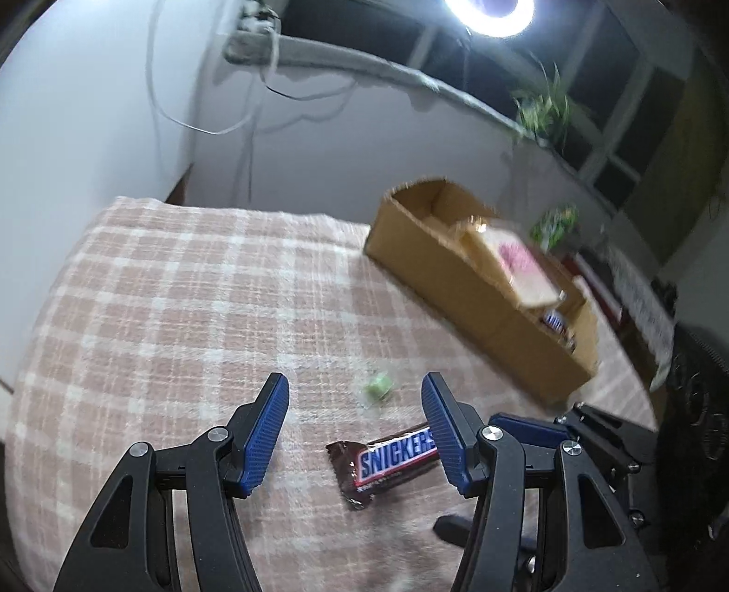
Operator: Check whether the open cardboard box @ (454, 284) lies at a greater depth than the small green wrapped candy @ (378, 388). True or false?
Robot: True
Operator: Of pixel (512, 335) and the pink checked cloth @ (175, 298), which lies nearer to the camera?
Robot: The pink checked cloth @ (175, 298)
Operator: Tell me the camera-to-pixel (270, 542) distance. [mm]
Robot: 99 millimetres
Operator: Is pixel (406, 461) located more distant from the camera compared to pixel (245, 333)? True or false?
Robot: False
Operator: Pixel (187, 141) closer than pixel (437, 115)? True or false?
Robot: True
